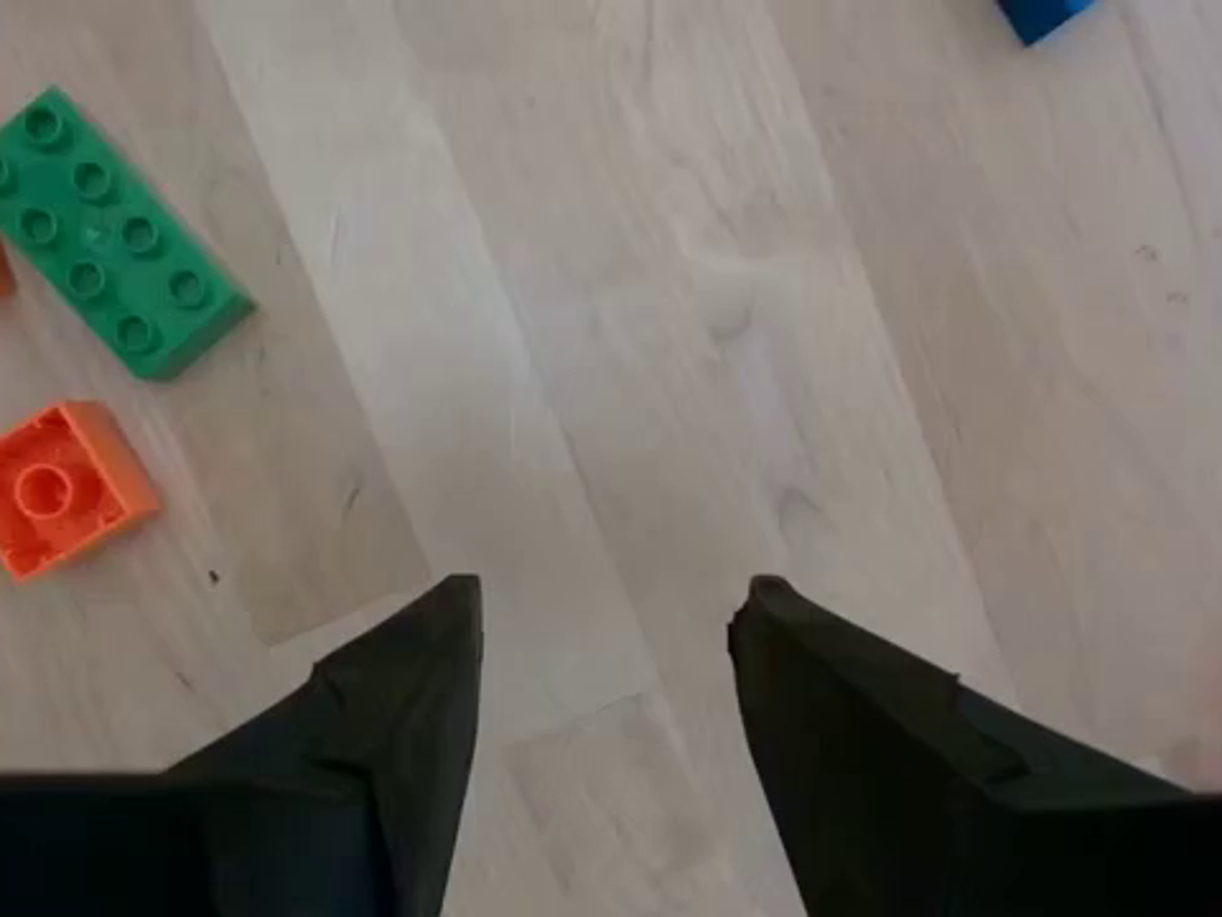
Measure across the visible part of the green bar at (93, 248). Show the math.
Physical size ≈ 3.2 cm
Opposite edges: (54, 284), (154, 194)
Size in the image = √((154 − 54)² + (284 − 194)²) = 135 px
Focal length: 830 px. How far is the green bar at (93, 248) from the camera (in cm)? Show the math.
Depth = focal length × physical size ÷ size in the image = 830 × 3.2 ÷ 135 = 19.7 cm
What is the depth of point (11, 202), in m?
0.190
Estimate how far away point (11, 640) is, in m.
0.214
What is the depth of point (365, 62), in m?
0.214
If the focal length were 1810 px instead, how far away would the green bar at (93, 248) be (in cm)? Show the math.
Depth = focal length × physical size ÷ size in the image = 1810 × 3.2 ÷ 135 = 42.9 cm
